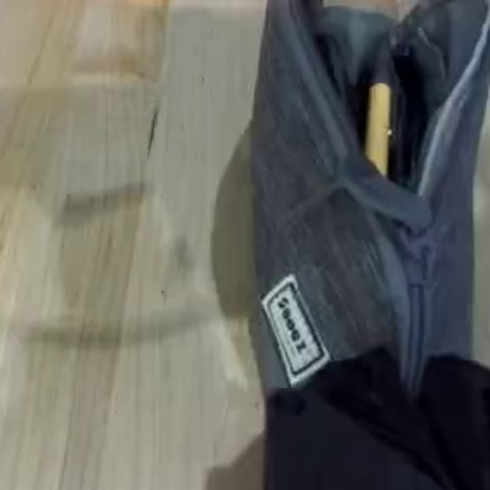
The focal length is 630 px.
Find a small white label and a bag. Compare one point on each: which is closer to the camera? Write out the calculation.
Small white label: at (305, 355), depth: about 23.0 cm
Bag: at (364, 234), depth: about 19.1 cm
Compare the depths: 19.1 < 23.0
Closer to the camera: bag
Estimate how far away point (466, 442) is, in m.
0.151
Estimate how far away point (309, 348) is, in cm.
22.8
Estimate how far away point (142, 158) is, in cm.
31.0
